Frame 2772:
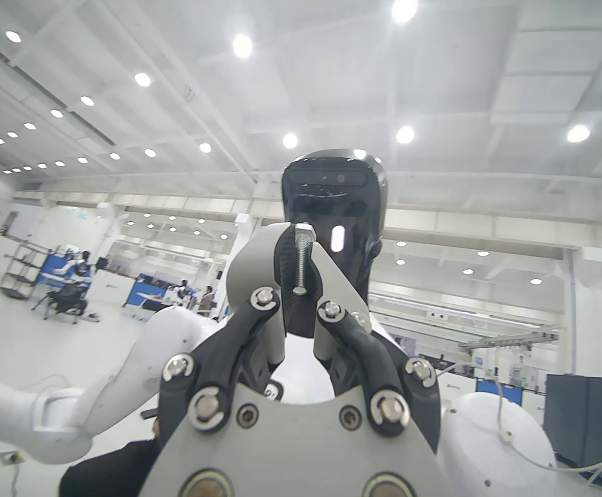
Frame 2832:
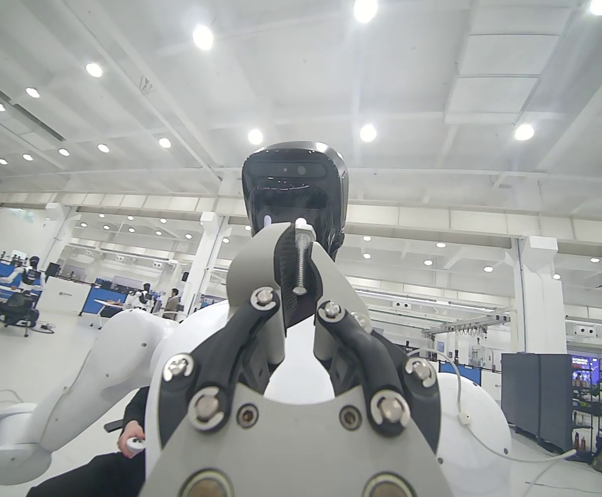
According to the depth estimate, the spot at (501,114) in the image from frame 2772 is 11.7 feet from the camera.
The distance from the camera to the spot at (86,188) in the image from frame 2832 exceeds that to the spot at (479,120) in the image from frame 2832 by 11.8 feet.
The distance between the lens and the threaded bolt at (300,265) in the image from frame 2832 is 0.4 feet.
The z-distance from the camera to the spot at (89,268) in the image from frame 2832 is 23.6 feet.
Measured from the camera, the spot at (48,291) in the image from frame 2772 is 13.1 feet away.
